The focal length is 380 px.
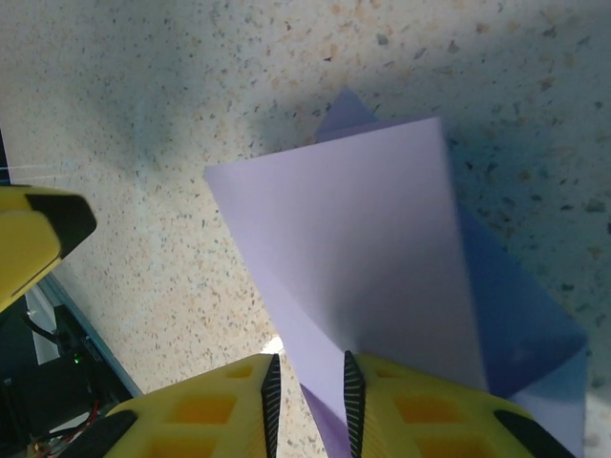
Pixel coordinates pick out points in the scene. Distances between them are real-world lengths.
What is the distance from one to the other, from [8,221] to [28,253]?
1.0cm

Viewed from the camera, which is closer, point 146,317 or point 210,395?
point 210,395

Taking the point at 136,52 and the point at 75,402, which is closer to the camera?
the point at 136,52

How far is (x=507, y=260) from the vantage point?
0.095m

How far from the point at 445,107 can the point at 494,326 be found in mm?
58

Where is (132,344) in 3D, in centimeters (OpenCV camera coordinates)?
(-14.3, 9.2, 30.4)

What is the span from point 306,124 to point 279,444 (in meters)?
0.156

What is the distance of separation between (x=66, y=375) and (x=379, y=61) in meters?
0.399

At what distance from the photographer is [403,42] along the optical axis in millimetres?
102

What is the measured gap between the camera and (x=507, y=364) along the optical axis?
0.089m

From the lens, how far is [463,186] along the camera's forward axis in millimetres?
99

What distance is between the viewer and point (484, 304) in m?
0.095

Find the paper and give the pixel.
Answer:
(363, 249)

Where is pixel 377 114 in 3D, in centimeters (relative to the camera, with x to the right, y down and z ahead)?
(2.1, -3.5, 11.2)

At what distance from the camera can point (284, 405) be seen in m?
0.176

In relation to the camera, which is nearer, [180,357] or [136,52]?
[136,52]

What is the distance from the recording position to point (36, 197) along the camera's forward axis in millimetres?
146

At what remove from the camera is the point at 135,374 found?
0.316 metres
